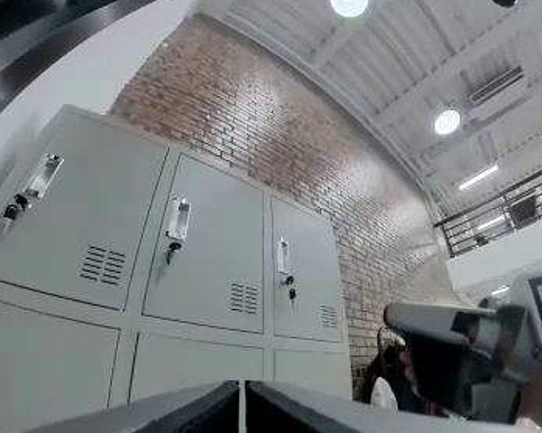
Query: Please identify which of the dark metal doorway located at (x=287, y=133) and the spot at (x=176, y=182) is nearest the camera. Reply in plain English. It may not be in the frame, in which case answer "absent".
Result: absent
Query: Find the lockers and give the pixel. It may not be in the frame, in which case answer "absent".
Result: (x=191, y=253)
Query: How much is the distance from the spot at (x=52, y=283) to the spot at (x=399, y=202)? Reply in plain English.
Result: approx 3.944 m
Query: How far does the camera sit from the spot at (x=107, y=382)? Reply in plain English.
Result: Around 0.237 m.
